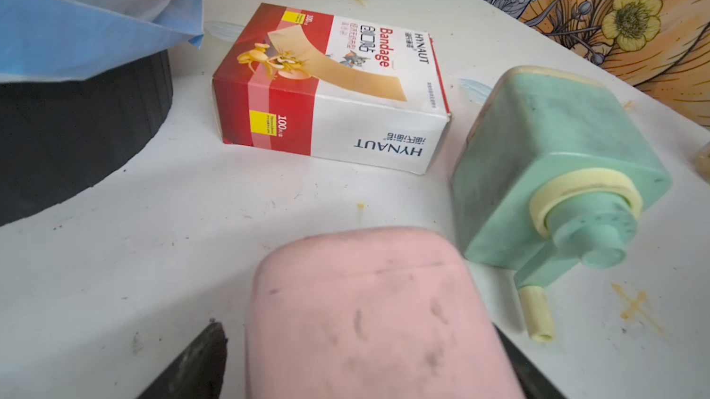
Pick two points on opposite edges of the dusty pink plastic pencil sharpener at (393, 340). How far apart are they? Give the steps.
Real size ≈ 5.1 cm
Edges: (245, 340), (498, 340)
Size in the image = 498 - 245 = 253 px
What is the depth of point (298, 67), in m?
0.189
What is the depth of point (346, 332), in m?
0.060
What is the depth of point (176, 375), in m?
0.073
